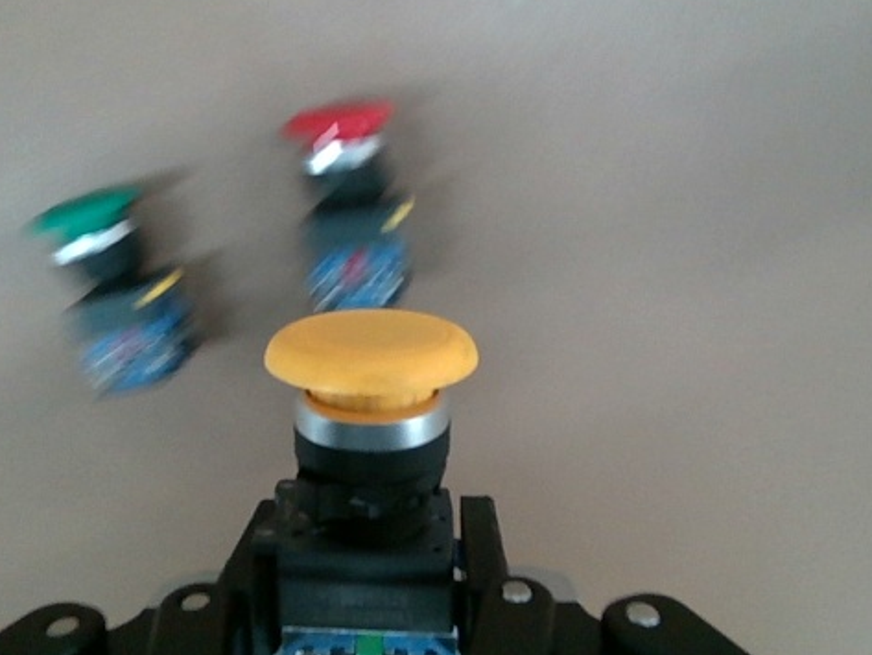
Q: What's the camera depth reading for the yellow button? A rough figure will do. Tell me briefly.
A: The depth is 13 centimetres.
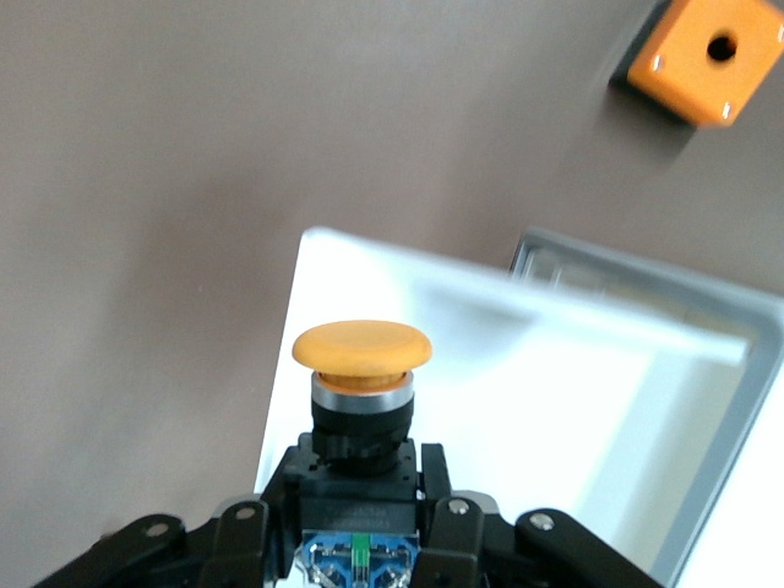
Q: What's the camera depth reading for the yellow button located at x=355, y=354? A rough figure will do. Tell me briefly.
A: The depth is 13 centimetres.
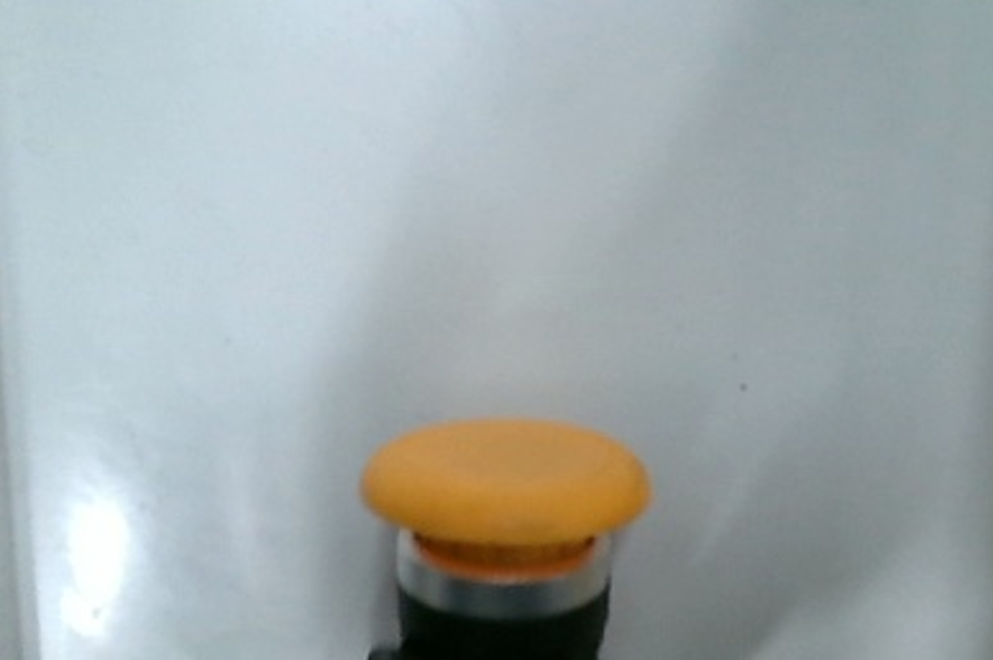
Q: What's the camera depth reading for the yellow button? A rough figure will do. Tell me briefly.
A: The depth is 13 centimetres.
